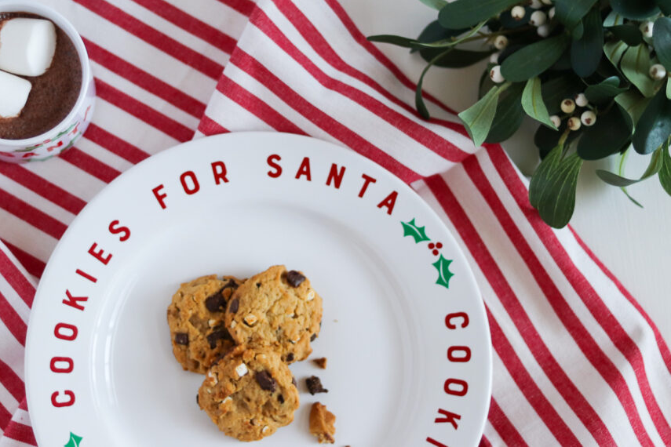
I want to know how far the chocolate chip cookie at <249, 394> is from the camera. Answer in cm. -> About 57.1 cm.
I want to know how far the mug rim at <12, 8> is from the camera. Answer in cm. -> About 59.4 cm.
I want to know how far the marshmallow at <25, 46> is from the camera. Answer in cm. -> About 58.4 cm.
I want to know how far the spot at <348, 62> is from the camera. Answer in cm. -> About 63.8 cm.
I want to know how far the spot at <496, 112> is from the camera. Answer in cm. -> About 60.4 cm.
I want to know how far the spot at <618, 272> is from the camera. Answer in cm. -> About 64.7 cm.
